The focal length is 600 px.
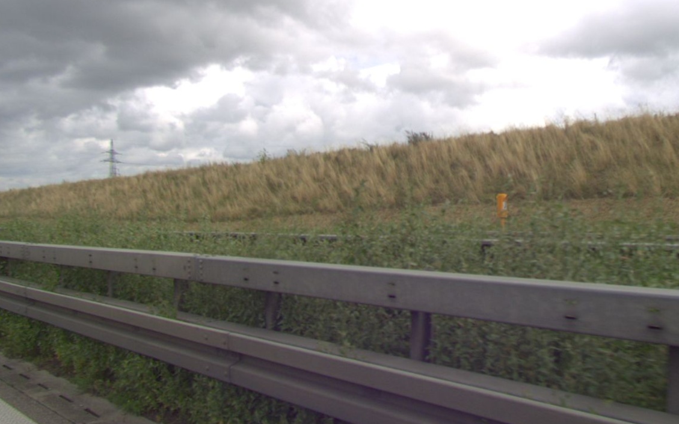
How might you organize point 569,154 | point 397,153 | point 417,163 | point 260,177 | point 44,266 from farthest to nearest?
point 260,177 → point 397,153 → point 417,163 → point 569,154 → point 44,266

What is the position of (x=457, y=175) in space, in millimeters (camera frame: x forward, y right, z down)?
(30880, 6235, -1854)

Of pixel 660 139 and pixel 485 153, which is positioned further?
pixel 485 153

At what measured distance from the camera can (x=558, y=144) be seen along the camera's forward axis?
93.8 ft

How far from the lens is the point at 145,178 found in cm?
6594

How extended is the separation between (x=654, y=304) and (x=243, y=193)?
147ft

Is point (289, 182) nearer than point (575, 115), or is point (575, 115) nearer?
point (575, 115)

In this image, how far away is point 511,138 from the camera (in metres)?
31.7

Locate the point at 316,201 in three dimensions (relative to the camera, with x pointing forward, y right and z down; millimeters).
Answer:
(37632, -1358, -634)

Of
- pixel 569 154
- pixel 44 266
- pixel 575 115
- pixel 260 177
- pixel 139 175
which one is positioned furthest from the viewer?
pixel 139 175

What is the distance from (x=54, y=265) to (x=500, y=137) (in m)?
27.7

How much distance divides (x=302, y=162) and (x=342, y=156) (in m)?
4.28

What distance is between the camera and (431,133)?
39070 mm

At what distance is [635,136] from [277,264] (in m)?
23.5

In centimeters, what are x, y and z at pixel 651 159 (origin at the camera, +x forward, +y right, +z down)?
(2361, 1304, -216)

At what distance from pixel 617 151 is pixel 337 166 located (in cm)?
2016

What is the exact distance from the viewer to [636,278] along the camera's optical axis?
2.54m

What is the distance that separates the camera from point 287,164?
46497 mm

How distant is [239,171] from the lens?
5222 centimetres

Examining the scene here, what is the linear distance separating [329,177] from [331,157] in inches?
105

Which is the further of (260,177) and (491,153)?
(260,177)

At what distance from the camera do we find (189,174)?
194 ft

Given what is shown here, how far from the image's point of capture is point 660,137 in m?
24.7
